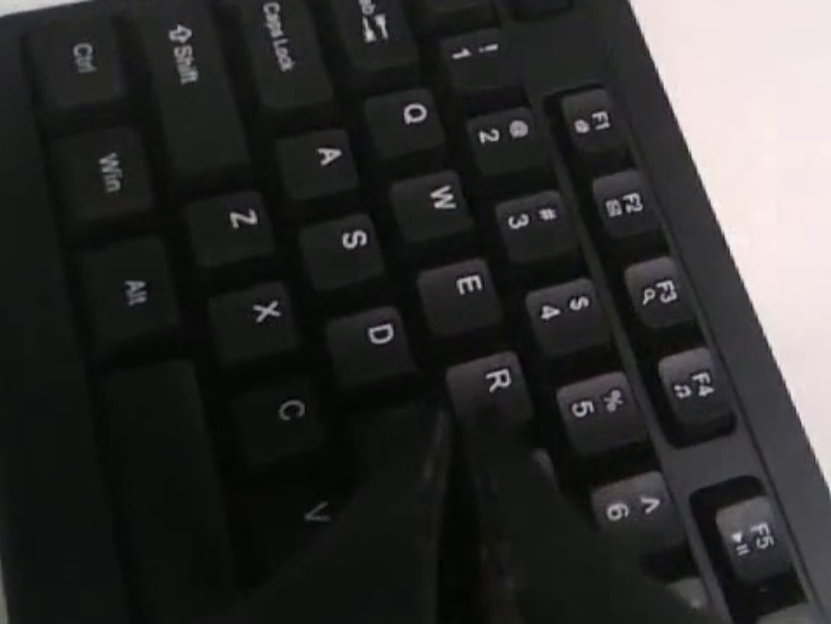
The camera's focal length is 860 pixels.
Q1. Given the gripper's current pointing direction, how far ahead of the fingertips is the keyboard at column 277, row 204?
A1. 5.9 centimeters.

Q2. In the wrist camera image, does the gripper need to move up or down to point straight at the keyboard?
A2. Up.

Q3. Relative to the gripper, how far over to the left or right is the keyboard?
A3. 3.2 centimeters to the left.

